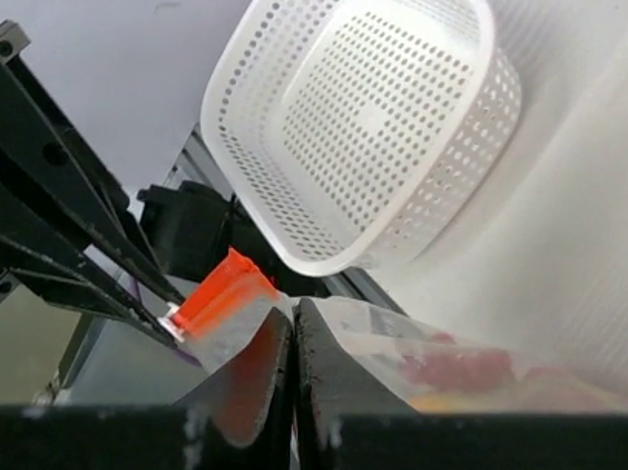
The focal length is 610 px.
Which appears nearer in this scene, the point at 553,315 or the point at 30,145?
the point at 30,145

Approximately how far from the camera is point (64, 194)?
237 millimetres

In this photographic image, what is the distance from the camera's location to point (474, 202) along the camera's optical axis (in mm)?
465

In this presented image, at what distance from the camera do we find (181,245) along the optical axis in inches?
21.58

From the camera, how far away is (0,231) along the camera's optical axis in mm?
226

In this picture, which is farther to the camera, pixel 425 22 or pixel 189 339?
pixel 425 22

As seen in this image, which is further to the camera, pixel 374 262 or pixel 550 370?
pixel 374 262

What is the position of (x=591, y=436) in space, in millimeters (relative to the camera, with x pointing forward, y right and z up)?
(41, 19, -14)

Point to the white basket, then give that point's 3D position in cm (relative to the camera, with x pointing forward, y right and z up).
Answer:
(368, 107), at (59.1, 5.2, 12.4)

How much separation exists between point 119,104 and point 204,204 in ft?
1.111

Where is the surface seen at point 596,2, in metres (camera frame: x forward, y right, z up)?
(0.435, 0.201, 0.166)

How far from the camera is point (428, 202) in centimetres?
43.9

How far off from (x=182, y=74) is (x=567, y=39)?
53.8 cm

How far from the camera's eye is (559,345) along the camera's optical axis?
0.382m

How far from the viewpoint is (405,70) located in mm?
567

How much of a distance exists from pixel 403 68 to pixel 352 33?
10.5 cm

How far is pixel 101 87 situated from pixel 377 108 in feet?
1.341

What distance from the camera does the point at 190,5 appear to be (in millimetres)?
788
